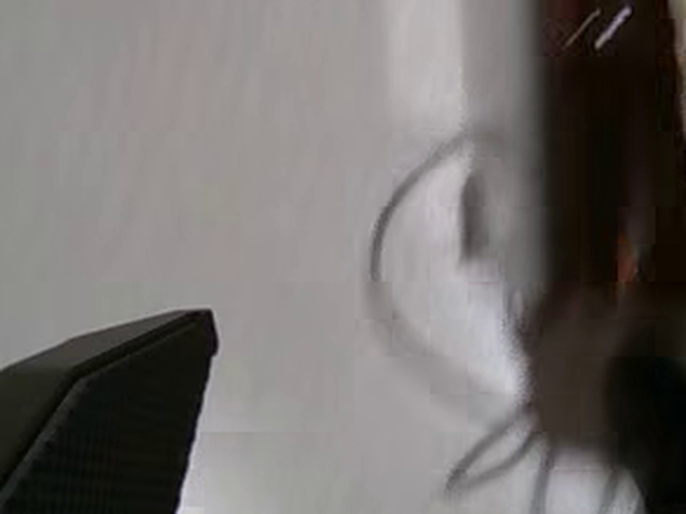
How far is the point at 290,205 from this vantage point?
590 millimetres

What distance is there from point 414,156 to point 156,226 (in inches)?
6.81

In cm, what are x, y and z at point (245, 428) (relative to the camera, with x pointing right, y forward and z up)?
(-6.0, 59.5, -10.8)

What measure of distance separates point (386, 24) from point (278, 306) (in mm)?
190

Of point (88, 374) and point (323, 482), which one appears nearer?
point (88, 374)

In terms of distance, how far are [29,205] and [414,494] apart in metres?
0.313

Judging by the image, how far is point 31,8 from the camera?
64.0 cm

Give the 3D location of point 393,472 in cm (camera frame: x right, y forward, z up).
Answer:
(3.2, 57.1, -13.4)

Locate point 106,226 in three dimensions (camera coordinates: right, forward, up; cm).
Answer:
(-15.0, 62.1, 2.0)

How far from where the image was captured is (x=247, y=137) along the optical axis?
23.55 inches

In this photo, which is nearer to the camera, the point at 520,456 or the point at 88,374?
the point at 88,374

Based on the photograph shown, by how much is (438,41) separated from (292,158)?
0.117m

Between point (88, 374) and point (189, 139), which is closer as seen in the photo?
point (88, 374)

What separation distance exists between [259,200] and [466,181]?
0.132 m

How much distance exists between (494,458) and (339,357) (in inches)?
4.52

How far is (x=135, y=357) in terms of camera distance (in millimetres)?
96

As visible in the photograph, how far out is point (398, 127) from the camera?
57.3 cm

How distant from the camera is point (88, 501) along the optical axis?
0.284 feet

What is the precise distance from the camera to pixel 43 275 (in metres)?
0.632

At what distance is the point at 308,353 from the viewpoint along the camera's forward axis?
58.6cm

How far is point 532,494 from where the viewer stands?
0.549 metres
